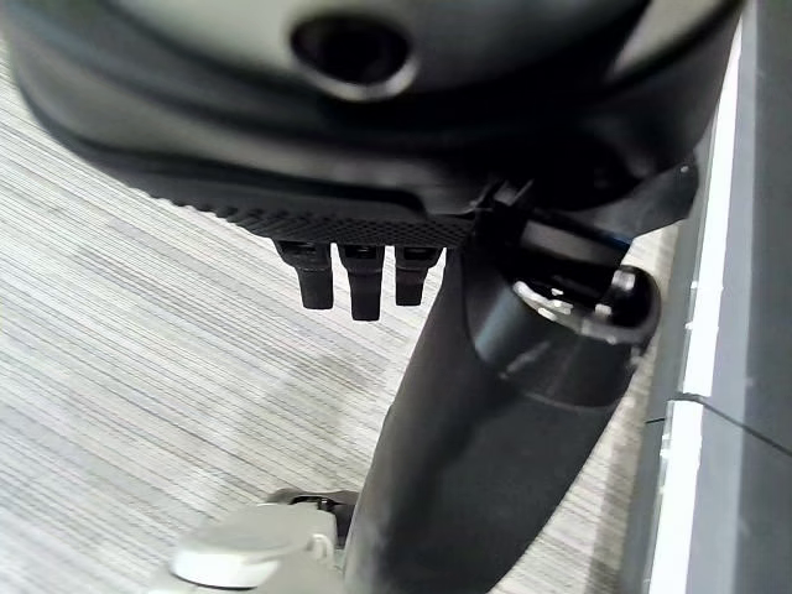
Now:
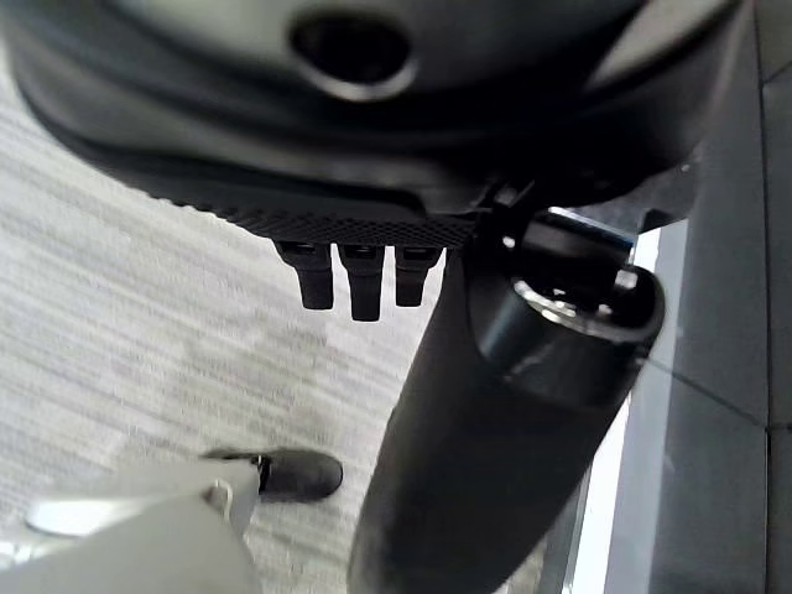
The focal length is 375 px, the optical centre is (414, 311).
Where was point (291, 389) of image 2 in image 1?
[353, 433]
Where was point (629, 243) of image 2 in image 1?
on the gripper
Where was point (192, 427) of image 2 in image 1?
[263, 467]
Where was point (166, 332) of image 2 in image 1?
[245, 376]
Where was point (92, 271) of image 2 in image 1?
[185, 321]
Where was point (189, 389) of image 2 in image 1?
[263, 430]
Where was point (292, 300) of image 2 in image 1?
[355, 346]
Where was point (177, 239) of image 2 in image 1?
[257, 291]
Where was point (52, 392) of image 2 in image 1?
[145, 431]
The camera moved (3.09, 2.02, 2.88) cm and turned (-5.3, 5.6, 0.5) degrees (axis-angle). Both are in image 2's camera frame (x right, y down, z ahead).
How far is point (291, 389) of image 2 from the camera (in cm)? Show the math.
In image 1: (353, 433)
Lens distortion: small
Without the rotation = (353, 433) rotated by (5.3, -5.6, -0.5) degrees = (318, 398)
Parallax in x = 318 - 291 = 27 px
Pixels from centre = 318 - 414 = -96 px
Depth = (focal length · move right - pixels from centre · move ahead) / parallax = (375 · 3.09 - (-96) · 2.88) / 27 = (1158.75 - (-276.48)) / 27 = 1435.23 / 27 = 53.2 cm
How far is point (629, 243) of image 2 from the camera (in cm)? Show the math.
In image 1: it moves with the camera, so can't triangulate
Depth by eye ≈ 5.7 cm
